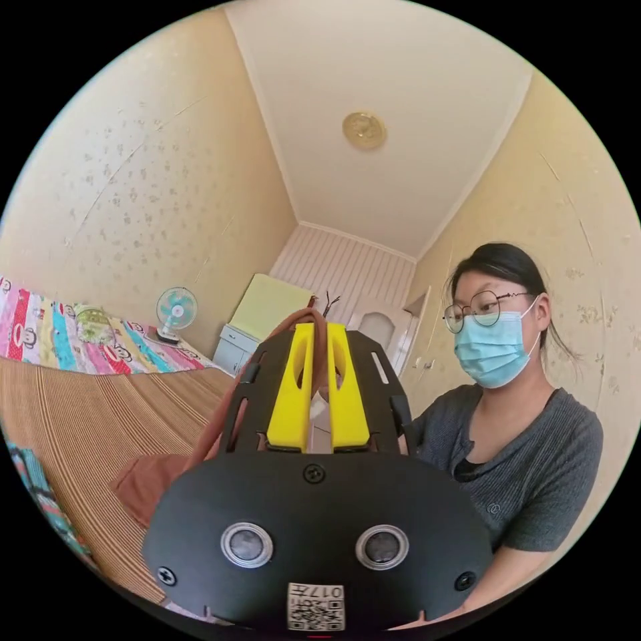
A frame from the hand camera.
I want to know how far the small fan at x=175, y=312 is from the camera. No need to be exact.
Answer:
142 cm.
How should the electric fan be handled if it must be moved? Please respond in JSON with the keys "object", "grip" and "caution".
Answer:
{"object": "electric fan", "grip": "hold it by the base or stand", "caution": "switch it off and unplug it first, and avoid pressing on the blade guard"}
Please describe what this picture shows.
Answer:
A fisheye view shows a black device with yellow gripper fingers in front of a person wearing glasses and a face mask, in a bedroom with patterned wallpaper.
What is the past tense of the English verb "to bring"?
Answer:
Brought
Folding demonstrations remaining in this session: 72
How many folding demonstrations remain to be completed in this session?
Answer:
72 demonstrations
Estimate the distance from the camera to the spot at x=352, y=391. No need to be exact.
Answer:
8 cm.
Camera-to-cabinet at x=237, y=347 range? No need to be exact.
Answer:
255 cm.
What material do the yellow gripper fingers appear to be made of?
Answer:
The yellow gripper fingers appear to be made of plastic.
